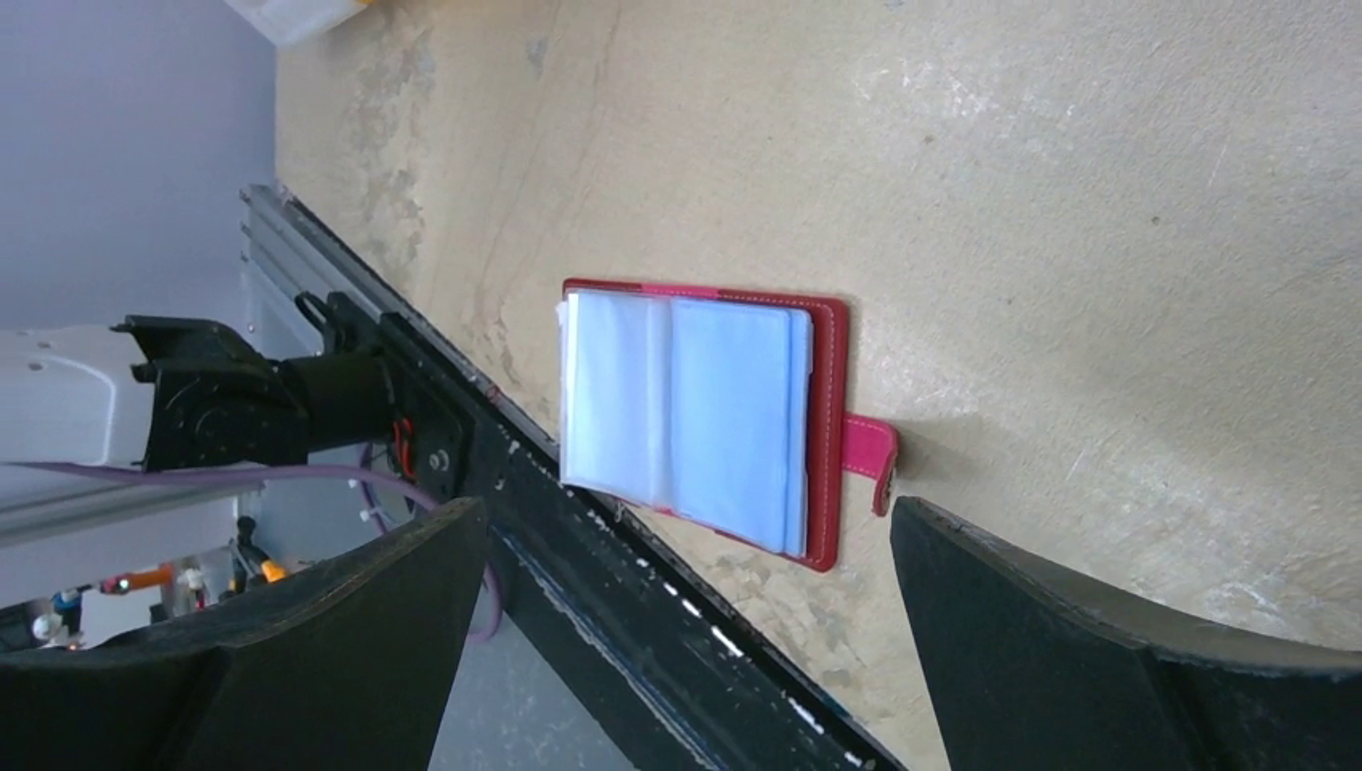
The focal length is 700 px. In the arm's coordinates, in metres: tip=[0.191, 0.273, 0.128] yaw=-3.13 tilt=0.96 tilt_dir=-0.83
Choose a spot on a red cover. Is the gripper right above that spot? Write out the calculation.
Red cover: pixel (868, 461)
Where the gripper would land: (928, 433)
Error right in the picture: about -0.021 m
Error up in the picture: about -0.013 m
Picture right, in the arm's axes = (cos(yaw), sin(yaw)) = (cos(-3.13), sin(-3.13)) = (-1.000, -0.012)
Picture up, in the arm's axes = (-sin(yaw), cos(yaw)) = (0.012, -1.000)
Move = error right * picture right + error up * picture up = -0.021 * (-1.000, -0.012) + (-0.013) * (0.012, -1.000) = (0.021, 0.013) m
Target = tip + move = (0.191, 0.273) + (0.021, 0.013) = (0.212, 0.286) m
Length of the move = sqrt(0.021^2 + 0.013^2) = 0.025 m
Lined up (within 0.02 m)? 0.025 >= 0.02, so no
